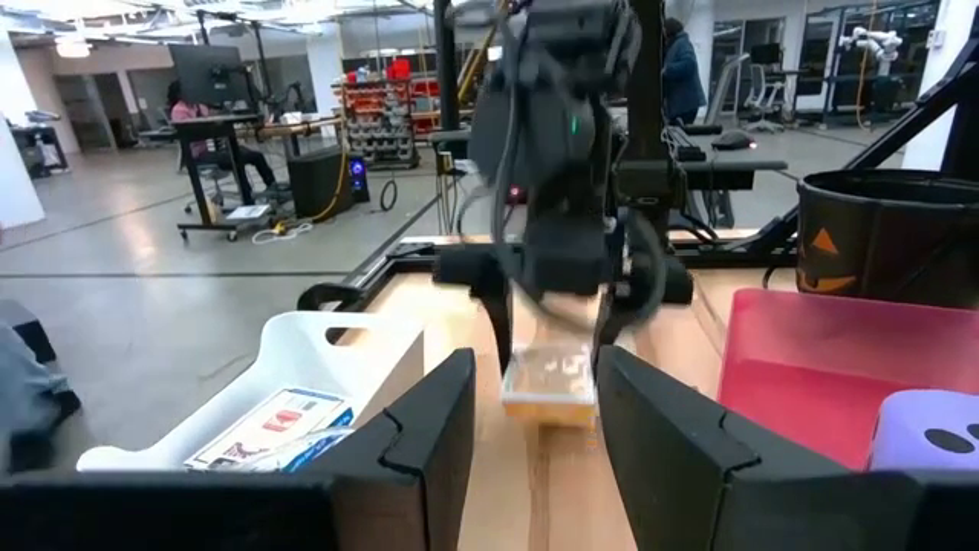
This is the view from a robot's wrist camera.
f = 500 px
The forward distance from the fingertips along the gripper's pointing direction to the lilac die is 9.6 centimetres.
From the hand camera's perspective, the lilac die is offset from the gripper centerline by 9.4 centimetres down.
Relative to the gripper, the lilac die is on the right.
